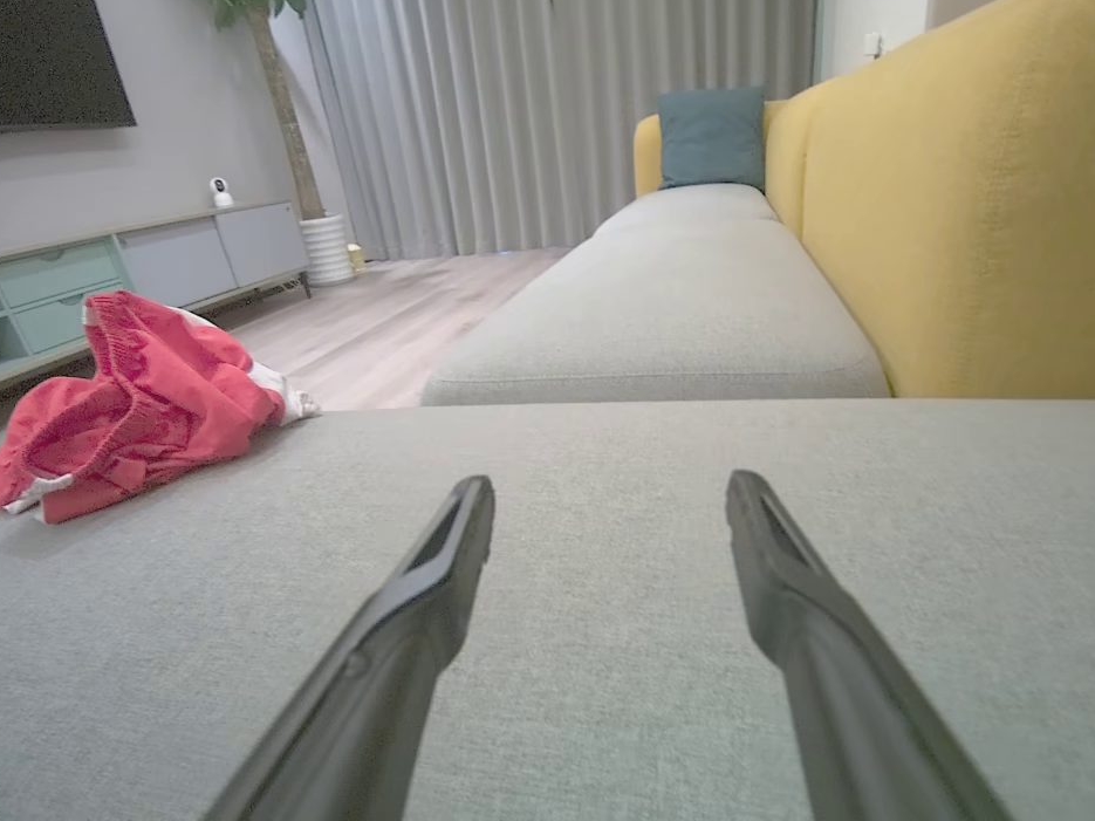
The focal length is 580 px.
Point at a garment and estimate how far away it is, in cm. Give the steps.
Pixel: (125, 404)
Edge pixels: (92, 296), (165, 484)
Apparent size = √((165 - 92)² + (484 - 296)²) = 202 px
True size ≈ 15.3 cm
Depth = focal length × true size / apparent size = 580 × 15.3 / 202 = 43.9 cm
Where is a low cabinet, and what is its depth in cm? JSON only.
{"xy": [62, 293], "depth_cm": 187.9}
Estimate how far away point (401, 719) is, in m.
0.07
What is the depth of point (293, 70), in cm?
339.8
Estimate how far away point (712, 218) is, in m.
1.47
